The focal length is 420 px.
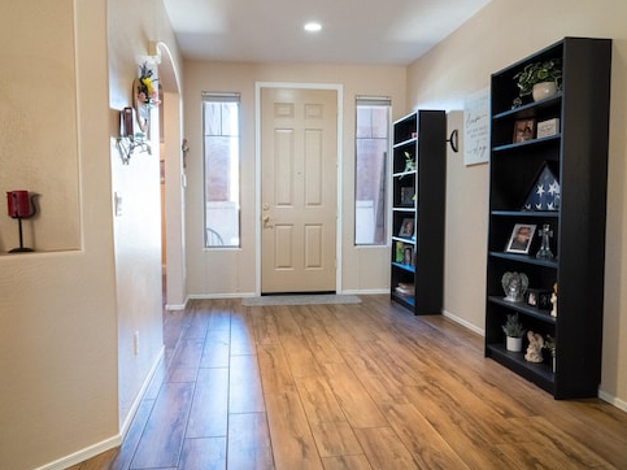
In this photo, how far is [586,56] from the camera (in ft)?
7.23

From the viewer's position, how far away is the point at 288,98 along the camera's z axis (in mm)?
4685

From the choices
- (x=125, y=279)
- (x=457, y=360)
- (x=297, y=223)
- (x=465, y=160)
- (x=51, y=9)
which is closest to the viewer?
(x=51, y=9)

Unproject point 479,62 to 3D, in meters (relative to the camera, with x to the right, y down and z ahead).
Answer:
(1.35, -1.40, 3.40)

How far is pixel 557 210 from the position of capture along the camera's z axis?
7.88 ft

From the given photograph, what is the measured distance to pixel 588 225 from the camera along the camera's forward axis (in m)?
2.26

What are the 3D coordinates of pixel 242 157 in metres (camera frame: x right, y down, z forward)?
(-0.80, -0.86, 4.64)

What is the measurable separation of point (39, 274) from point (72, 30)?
1008 mm

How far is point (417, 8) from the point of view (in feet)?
10.9

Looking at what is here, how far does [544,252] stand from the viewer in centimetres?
254

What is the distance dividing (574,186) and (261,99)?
10.9 ft

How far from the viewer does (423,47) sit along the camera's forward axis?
13.8 feet

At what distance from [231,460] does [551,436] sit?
56.3 inches

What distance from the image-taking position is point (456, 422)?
2056 millimetres

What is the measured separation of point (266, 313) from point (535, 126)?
9.03 ft

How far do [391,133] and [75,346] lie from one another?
13.2 feet

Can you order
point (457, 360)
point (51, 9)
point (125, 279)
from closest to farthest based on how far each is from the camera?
1. point (51, 9)
2. point (125, 279)
3. point (457, 360)

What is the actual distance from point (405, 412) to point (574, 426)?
781 mm

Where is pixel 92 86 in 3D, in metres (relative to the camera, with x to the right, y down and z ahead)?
(-0.91, -0.61, 1.70)

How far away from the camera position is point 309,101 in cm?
473

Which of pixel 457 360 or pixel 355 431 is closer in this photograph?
pixel 355 431

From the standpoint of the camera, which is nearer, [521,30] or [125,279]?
[125,279]
